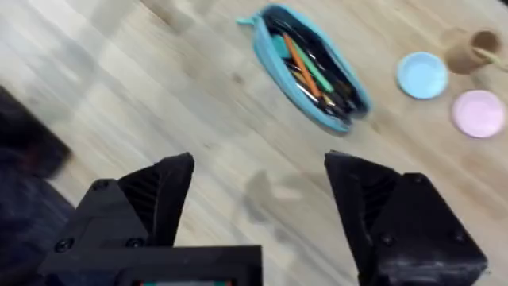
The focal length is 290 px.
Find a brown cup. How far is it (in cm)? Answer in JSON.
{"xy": [470, 48], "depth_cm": 44.2}
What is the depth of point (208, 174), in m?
0.51
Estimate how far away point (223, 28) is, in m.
0.53
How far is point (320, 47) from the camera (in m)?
0.44
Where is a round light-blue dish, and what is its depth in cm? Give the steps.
Position in the image: (423, 75)
Endpoints: (396, 75), (448, 75)
Span in the image = 448 − 396 = 52 px
Real span ≈ 8.3 cm
Distance = focal length × real span / span in the image = 290 × 8.3 / 52 = 46.3 cm
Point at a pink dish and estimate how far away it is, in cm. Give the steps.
Position in the image: (479, 113)
Endpoints: (478, 90), (478, 137)
Span in the image = 137 − 90 = 47 px
Real span ≈ 7.9 cm
Distance = focal length × real span / span in the image = 290 × 7.9 / 47 = 48.7 cm
